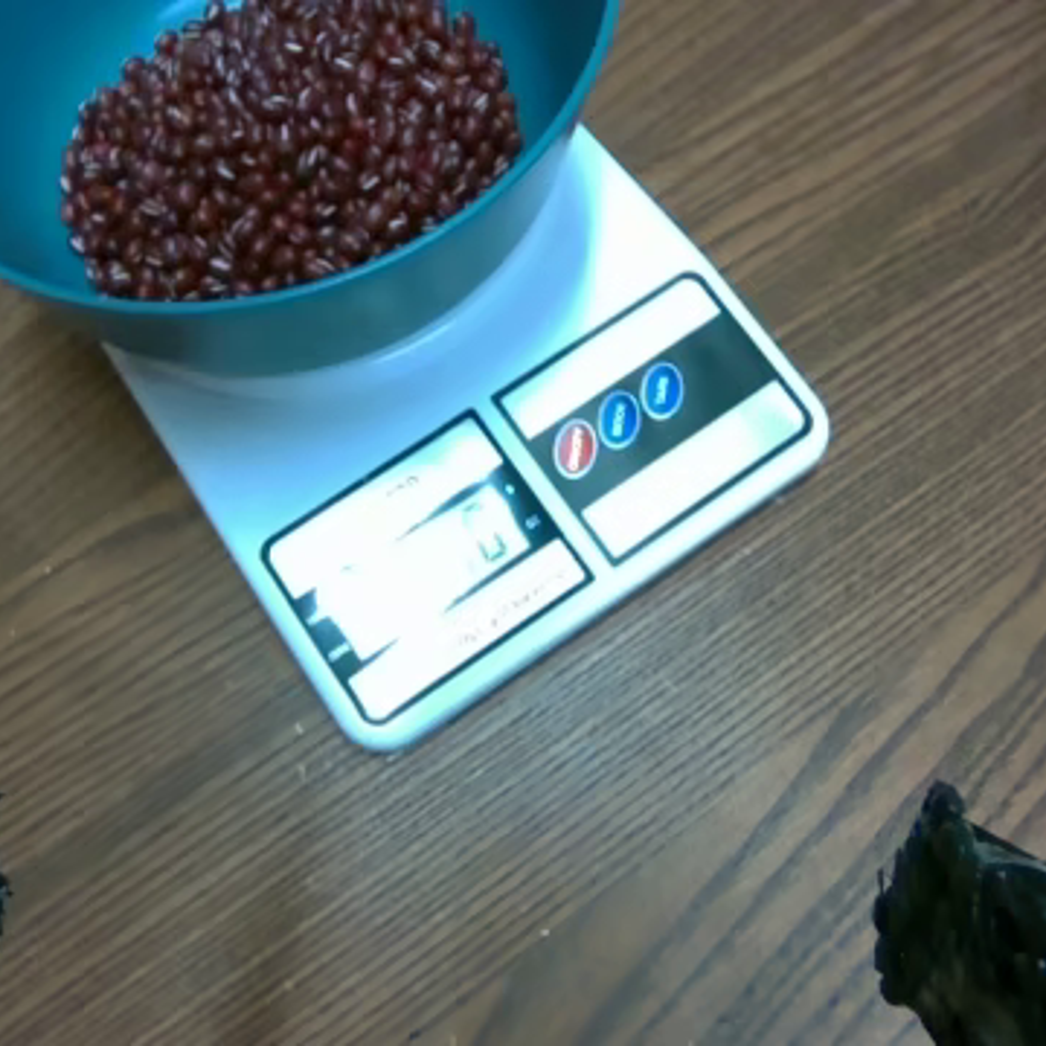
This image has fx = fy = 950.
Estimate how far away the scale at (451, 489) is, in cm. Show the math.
True size ≈ 15.3 cm
Opposite edges: (238, 563), (702, 253)
Size in the image = √((702 - 238)² + (563 - 253)²) = 558 px
Depth = focal length · true size / size in the image = 950 · 15.3 / 558 = 26.0 cm
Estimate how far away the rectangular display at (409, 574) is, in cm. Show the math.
True size ≈ 6.7 cm
Opposite edges: (315, 639), (531, 492)
Size in the image = √((531 - 315)² + (639 - 492)²) = 261 px
Depth = focal length · true size / size in the image = 950 · 6.7 / 261 = 24.4 cm
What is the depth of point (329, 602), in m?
0.242
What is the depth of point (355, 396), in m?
0.257
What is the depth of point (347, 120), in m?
0.239
